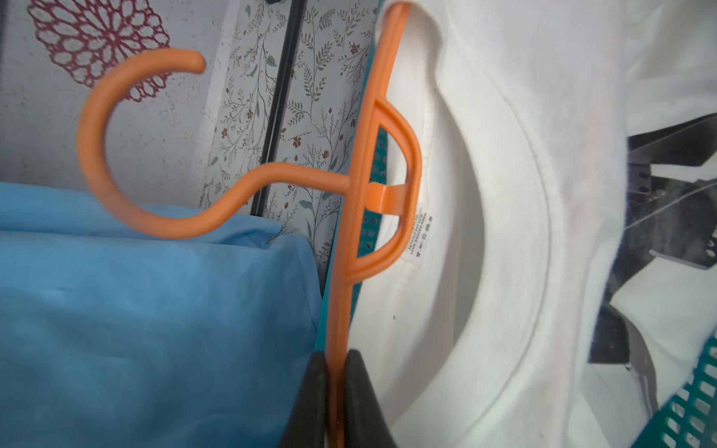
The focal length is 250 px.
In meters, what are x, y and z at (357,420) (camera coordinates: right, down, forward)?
(0.004, 0.046, 0.062)

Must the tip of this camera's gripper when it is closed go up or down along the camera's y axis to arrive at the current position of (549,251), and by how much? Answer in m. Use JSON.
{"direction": "up", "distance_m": 0.040}

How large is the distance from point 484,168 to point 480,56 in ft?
0.146

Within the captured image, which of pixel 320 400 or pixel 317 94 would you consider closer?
pixel 320 400

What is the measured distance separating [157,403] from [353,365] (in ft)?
0.561

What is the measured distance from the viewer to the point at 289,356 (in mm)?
257

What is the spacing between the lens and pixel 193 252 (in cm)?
23.7

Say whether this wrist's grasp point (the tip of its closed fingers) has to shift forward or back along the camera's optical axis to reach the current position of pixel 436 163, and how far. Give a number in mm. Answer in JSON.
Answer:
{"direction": "forward", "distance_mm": 18}

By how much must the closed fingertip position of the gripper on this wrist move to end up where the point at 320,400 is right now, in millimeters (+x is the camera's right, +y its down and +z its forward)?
(-6, -4, -27)

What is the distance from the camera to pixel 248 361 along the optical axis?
0.230m

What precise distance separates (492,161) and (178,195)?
55.0 centimetres

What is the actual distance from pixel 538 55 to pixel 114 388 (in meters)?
0.287

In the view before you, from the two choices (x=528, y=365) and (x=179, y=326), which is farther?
(x=179, y=326)

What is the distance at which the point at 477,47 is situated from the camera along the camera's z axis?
0.341ft

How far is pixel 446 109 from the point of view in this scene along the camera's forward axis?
11.2cm

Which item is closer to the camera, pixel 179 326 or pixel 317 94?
pixel 179 326

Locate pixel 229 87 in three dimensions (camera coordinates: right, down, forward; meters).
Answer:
(-0.220, -0.249, 0.495)

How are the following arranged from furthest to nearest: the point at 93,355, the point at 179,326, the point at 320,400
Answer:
the point at 179,326 → the point at 93,355 → the point at 320,400

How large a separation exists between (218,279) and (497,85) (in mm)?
253

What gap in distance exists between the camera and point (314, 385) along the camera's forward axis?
0.242 ft

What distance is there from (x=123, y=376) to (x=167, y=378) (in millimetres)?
26

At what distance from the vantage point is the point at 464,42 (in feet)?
0.340

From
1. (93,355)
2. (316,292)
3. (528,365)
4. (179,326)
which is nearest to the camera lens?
(528,365)

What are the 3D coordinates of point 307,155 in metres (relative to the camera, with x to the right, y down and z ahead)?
(-0.050, -0.092, 0.372)

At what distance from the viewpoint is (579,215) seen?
98 mm

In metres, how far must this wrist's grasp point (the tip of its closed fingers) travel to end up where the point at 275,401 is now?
0.164

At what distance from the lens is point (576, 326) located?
98 millimetres
